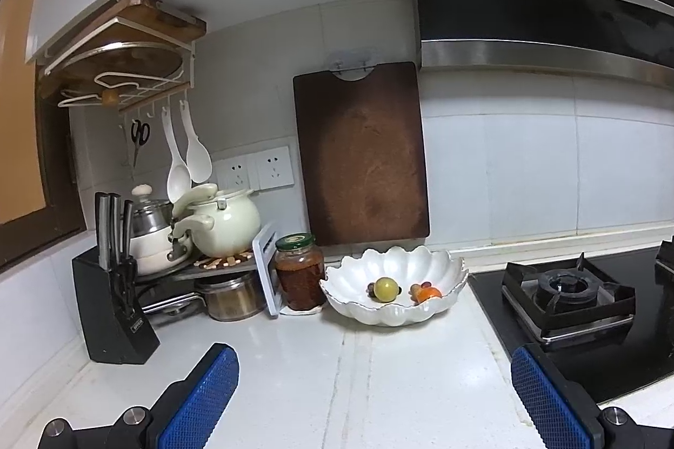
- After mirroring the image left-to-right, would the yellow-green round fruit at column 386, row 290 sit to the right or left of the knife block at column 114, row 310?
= left
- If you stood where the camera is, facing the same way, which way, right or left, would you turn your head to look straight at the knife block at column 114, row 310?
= left
